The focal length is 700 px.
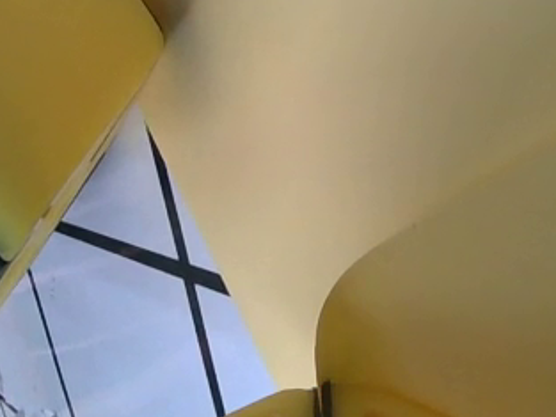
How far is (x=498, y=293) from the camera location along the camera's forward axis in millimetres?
77

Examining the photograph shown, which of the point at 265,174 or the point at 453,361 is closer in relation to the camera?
the point at 453,361

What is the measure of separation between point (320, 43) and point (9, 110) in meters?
0.039

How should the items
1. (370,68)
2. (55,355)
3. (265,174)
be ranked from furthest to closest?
1. (55,355)
2. (265,174)
3. (370,68)

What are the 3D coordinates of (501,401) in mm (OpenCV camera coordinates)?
(26, 22, 81)

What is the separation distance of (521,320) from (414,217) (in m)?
0.018

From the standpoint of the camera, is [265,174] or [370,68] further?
[265,174]

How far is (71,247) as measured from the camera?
0.183 meters

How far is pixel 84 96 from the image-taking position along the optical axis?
92 millimetres

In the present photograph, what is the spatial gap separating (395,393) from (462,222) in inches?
1.06

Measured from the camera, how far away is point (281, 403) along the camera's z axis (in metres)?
0.086

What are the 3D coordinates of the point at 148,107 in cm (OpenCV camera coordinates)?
(-2.3, -1.8, 12.7)

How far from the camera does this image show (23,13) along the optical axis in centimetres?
8.8

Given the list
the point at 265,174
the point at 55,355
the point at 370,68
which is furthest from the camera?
the point at 55,355

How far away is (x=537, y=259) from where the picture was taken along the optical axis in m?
0.071

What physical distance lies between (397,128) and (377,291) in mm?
22

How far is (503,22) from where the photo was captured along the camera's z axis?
0.219ft

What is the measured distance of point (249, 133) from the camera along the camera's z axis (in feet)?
0.347

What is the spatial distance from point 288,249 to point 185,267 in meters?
0.035

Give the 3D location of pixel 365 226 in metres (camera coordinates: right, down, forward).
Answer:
(0.012, 0.002, 0.093)

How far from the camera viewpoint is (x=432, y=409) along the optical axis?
87 millimetres

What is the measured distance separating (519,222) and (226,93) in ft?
0.170
